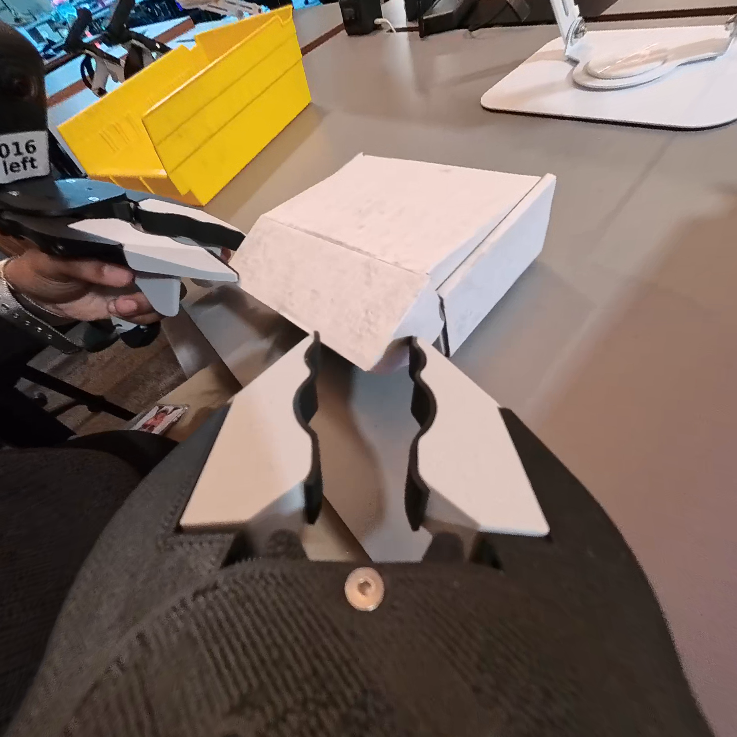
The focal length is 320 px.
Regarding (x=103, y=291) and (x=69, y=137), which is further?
(x=69, y=137)

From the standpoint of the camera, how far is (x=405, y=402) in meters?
0.196

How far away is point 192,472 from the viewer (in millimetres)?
72

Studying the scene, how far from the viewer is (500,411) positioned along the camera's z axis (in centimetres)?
9.1

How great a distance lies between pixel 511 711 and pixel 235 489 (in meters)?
0.056

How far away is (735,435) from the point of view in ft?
0.474

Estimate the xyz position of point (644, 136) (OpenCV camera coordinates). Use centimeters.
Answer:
(22.2, -18.8, 26.0)

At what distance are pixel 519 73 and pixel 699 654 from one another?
0.503 metres

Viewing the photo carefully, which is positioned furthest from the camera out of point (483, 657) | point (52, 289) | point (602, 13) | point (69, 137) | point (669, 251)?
point (69, 137)

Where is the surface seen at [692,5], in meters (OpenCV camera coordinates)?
(0.349, -0.392, 0.346)

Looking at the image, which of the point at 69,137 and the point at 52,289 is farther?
the point at 69,137

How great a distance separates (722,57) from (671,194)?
0.185 metres

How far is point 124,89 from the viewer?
0.452 meters

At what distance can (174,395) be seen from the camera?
1.292ft

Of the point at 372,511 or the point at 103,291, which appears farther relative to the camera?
the point at 103,291

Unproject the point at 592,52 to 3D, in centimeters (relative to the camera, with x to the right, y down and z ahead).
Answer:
(23.2, -32.8, 33.2)

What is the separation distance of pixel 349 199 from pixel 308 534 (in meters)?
0.207

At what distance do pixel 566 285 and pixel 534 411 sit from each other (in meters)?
0.092

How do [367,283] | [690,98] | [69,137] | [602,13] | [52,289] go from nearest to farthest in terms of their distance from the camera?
[367,283], [52,289], [690,98], [602,13], [69,137]

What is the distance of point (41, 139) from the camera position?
211mm

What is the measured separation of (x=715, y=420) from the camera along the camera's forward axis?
14.9cm

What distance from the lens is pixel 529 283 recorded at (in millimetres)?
217

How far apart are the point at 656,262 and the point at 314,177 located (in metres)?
0.337
